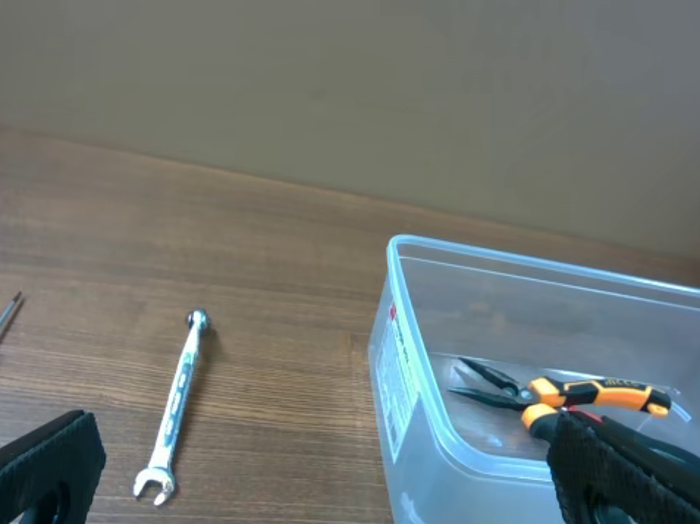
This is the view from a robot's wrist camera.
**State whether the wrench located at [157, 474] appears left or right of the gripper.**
Left

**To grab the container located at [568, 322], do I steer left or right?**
Right

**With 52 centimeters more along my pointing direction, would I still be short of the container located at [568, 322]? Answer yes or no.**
No

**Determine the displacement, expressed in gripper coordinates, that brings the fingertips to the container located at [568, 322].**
18.9 centimeters right, then 13.4 centimeters down, then 24.8 centimeters forward

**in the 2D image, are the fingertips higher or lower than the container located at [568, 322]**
Lower

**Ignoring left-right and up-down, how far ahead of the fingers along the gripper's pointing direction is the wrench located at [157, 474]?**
10.3 centimeters

